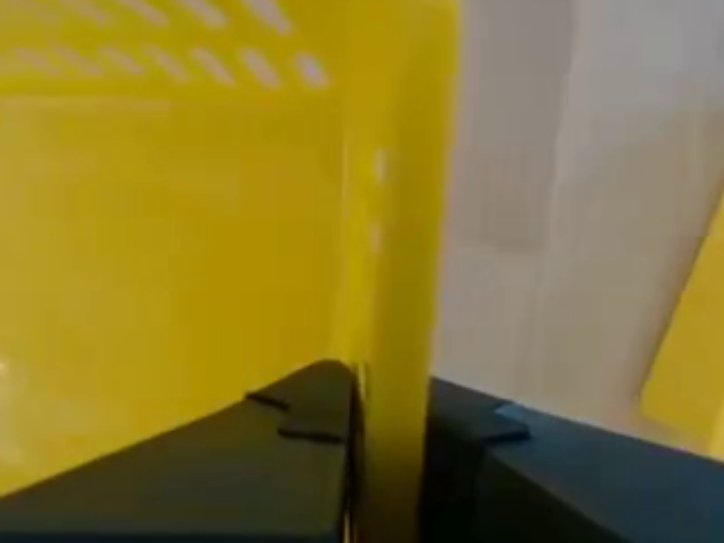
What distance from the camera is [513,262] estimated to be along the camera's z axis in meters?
0.246

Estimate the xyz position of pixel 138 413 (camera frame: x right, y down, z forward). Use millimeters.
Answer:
(-56, 36, 178)

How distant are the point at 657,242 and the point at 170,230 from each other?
0.170 m

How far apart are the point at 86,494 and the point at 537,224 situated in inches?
8.67

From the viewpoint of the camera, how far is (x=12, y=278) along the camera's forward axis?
175 millimetres

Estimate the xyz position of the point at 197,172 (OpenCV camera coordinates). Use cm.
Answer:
(-4.0, -2.4, 17.1)

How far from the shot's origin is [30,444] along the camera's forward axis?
0.178 metres

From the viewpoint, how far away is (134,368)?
17.7 cm

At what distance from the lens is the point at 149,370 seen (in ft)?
0.581

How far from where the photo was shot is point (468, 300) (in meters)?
0.241

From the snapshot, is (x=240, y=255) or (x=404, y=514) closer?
(x=404, y=514)

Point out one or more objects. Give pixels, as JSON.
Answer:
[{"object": "yellow basket", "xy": [7, 197]}]

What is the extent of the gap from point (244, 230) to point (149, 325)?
0.034 meters

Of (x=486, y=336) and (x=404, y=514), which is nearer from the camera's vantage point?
(x=404, y=514)

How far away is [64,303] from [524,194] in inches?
5.92

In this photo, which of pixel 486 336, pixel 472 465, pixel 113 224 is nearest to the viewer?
pixel 472 465

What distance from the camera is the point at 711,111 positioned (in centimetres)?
26.8

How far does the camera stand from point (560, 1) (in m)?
0.256
